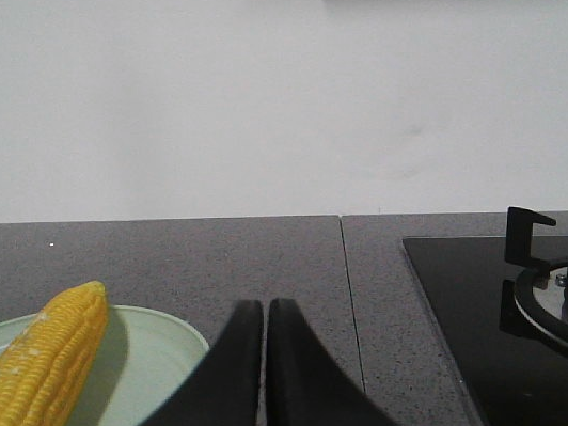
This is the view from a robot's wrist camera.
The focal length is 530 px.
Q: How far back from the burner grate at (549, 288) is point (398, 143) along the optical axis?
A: Approximately 19.8cm.
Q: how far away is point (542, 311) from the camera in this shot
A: Point (542, 311) sits about 39.7cm away.
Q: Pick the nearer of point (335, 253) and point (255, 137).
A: point (335, 253)
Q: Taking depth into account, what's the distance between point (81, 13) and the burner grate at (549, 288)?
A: Best guess: 55.1cm.
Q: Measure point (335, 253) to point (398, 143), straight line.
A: Best guess: 17.9cm.
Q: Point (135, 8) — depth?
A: Maybe 59.0cm.
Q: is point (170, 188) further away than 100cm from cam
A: No
